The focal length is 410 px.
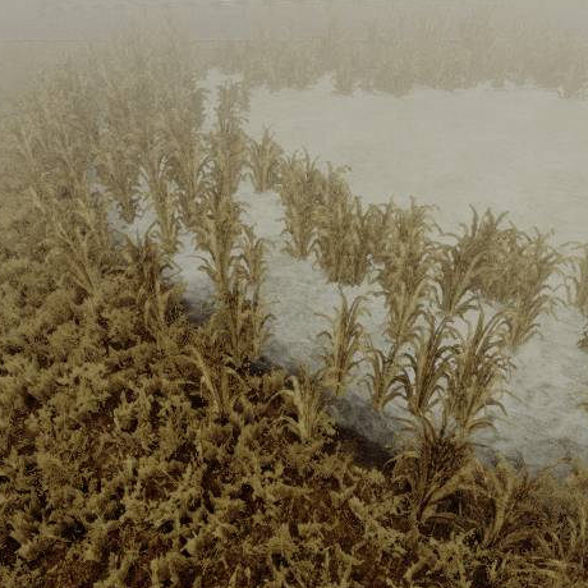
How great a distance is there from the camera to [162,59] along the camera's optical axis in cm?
1415

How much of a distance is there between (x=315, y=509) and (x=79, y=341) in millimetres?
4221

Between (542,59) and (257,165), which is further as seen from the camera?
(542,59)

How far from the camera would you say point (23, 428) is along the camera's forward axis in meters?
5.54

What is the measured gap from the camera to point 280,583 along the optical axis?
395cm

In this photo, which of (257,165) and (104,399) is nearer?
(104,399)

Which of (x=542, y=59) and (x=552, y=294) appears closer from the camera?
(x=552, y=294)

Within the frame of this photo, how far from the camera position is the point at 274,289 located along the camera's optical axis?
7.68 meters

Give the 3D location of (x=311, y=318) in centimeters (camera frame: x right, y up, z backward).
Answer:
(28, -40, -713)

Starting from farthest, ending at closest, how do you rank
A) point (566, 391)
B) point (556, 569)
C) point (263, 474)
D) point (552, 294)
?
point (552, 294), point (566, 391), point (263, 474), point (556, 569)

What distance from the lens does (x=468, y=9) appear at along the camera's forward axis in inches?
932

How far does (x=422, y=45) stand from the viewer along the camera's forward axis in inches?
627

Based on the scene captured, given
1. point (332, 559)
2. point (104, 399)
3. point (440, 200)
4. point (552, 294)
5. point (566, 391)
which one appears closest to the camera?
point (332, 559)

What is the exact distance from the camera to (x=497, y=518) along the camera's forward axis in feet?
13.4

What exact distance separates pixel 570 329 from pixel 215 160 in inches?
300

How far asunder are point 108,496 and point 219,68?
61.3ft

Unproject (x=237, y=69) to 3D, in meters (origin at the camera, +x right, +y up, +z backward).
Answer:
(-2.67, 10.49, -18.00)

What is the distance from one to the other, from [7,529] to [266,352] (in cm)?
371

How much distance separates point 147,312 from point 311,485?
9.41ft

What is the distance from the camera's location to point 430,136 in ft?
42.5

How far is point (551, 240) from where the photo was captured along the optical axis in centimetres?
896

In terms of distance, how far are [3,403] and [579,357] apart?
27.4 feet

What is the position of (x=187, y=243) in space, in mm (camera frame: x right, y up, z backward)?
(-2338, 1122, -8707)
